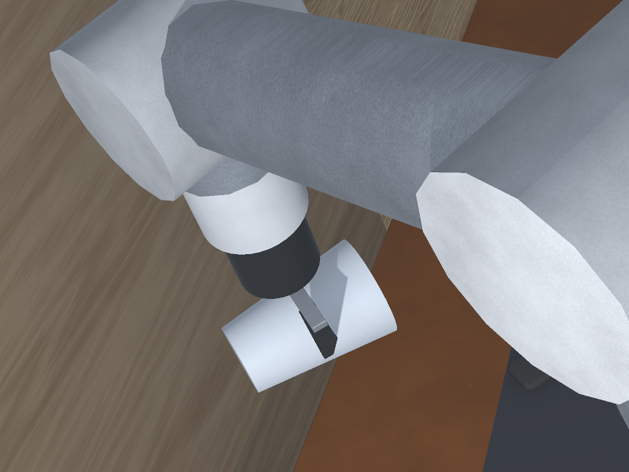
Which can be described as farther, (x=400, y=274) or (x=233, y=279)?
(x=233, y=279)

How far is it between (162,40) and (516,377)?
49.3 centimetres

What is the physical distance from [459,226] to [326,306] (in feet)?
1.532

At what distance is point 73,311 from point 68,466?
144 millimetres

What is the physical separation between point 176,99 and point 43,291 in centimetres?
53.5

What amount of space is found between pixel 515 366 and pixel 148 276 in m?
0.426

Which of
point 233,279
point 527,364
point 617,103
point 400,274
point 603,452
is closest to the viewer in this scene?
point 617,103

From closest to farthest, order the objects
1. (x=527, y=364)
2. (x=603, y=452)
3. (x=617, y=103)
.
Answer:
(x=617, y=103)
(x=603, y=452)
(x=527, y=364)

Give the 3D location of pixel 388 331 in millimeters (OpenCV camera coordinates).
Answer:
(55, 70, 971)

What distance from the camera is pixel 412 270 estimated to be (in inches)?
48.05

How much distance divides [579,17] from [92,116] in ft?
2.489

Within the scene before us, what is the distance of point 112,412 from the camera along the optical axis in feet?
4.244

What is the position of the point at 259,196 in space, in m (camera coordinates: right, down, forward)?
(-0.034, -0.025, 0.819)

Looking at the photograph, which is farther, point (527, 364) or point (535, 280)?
point (527, 364)

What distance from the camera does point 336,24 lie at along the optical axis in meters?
0.636

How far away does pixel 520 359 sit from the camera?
109.5 cm

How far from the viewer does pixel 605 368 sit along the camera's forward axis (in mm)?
471

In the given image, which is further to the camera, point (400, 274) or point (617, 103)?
point (400, 274)

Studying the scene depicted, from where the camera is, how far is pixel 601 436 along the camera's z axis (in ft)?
3.367

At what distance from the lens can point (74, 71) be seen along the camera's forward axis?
741 millimetres

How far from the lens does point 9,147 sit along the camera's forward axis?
1153mm

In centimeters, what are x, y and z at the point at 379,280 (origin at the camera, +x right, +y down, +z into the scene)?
(6.0, 4.1, 122.6)

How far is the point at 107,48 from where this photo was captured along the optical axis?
719mm
